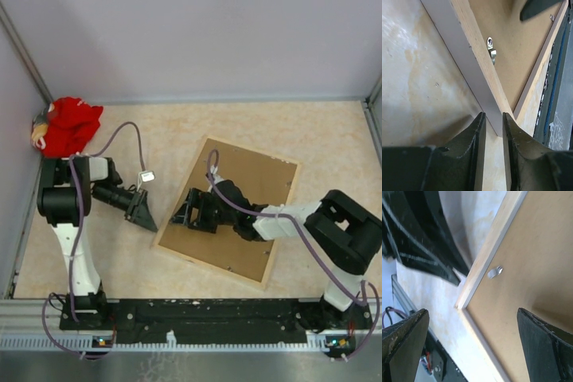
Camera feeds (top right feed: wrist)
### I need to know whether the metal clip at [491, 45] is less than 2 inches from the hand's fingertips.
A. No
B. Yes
A

